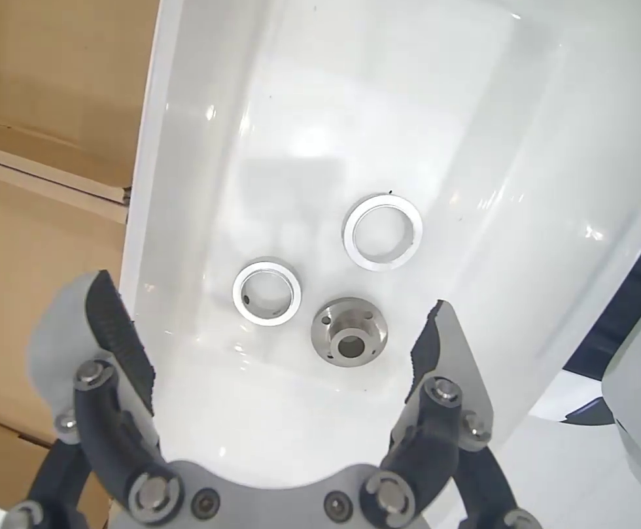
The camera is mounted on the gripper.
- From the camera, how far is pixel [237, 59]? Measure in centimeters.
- 18.6 centimeters
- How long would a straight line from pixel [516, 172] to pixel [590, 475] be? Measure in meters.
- 1.553 meters
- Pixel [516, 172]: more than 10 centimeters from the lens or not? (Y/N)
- Y
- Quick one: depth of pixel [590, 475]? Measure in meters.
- 1.169 meters
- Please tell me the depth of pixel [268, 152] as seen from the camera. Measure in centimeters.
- 20.4 centimeters
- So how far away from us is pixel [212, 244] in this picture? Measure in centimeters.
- 21.8 centimeters
